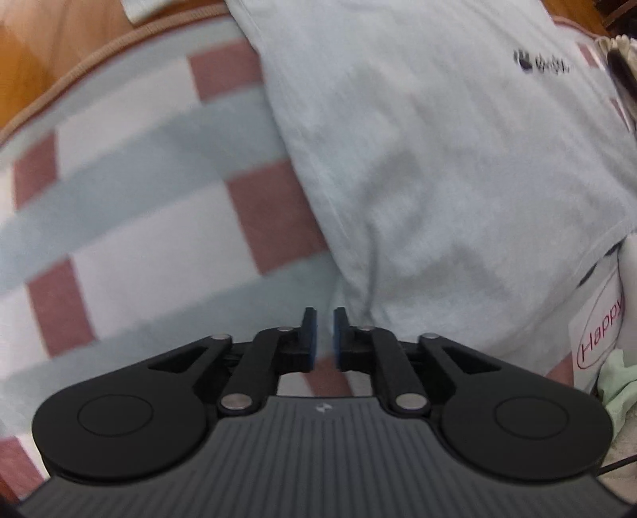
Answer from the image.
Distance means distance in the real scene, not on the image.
Between the spot at pixel <96, 163> and the spot at pixel <367, 216>, the distance is 19.3 cm.
The distance between the lens and the spot at pixel <96, 163> is 16.0 cm.
As far as I can tell, the spot at pixel <78, 180> is 15.7 cm from the camera.
Looking through the camera, the spot at pixel <200, 38> is about 17.2 cm away.
Looking through the camera, the spot at pixel <511, 254> is about 19.8 cm away.
As far as I can tell, the spot at pixel <367, 216> is 18.3 cm from the camera.
The spot at pixel <223, 44> is at a depth of 17.6 cm.
